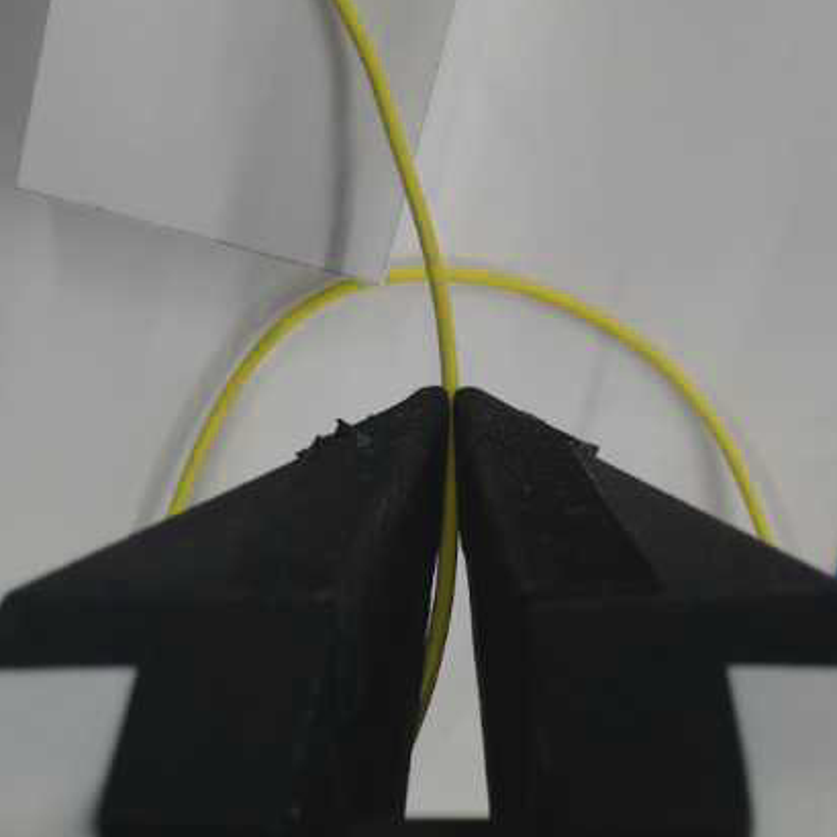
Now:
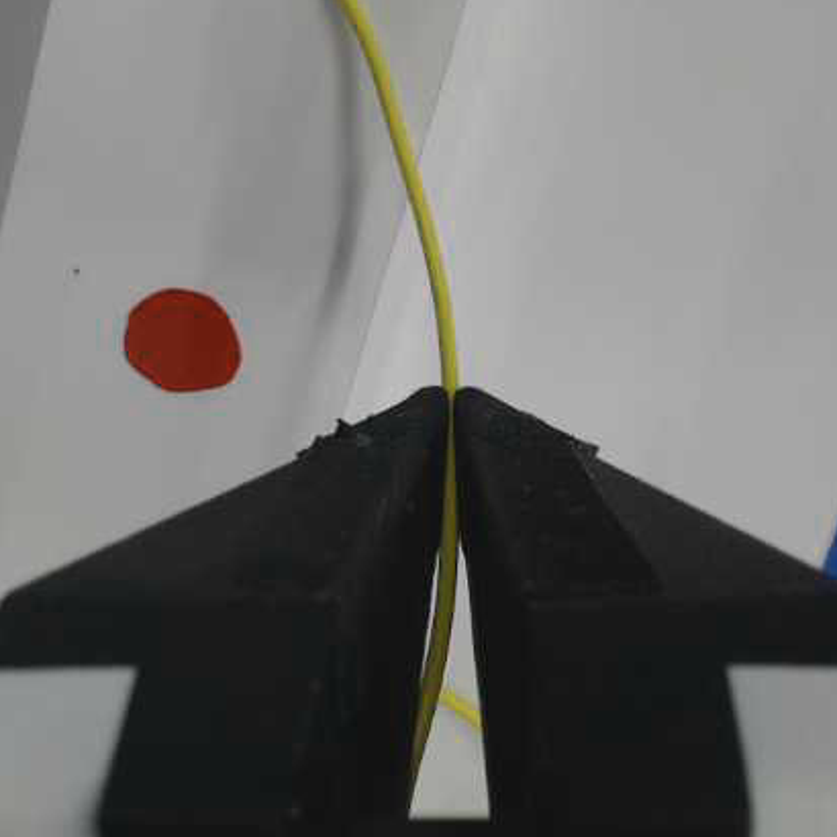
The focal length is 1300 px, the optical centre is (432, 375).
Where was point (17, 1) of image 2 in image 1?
out of view
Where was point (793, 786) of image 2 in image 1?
on the gripper
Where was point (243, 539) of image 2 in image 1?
on the gripper
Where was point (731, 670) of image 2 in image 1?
on the gripper
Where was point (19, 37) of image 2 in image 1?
out of view
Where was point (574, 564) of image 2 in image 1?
on the gripper
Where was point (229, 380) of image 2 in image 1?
out of view
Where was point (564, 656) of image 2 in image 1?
on the gripper
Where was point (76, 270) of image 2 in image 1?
out of view
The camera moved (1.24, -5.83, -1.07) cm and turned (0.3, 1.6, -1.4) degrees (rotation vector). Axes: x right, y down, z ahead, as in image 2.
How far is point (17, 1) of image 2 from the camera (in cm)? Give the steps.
In image 1: out of view, so can't triangulate
Depth by eye: about 19.2 cm
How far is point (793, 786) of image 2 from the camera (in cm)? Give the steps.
In image 1: it moves with the camera, so can't triangulate
Depth by eye: about 6.4 cm
